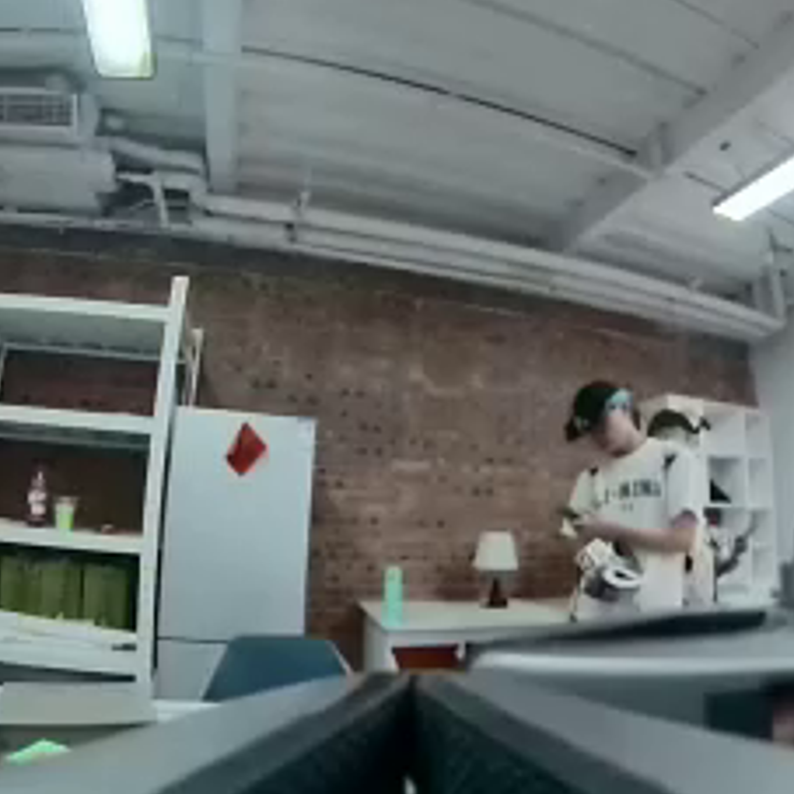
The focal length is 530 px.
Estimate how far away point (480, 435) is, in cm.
286.9
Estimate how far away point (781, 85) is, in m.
1.539
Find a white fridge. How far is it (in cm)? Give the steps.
Location: (236, 529)
Edge pixels: (161, 552), (304, 559)
Span in the image = √((304 - 161)² + (559 - 552)²) = 143 px
Physical span ≈ 51.9 cm
Depth = focal length × physical span / span in the image = 530 × 51.9 / 143 = 192.4 cm
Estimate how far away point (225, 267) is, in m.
2.643
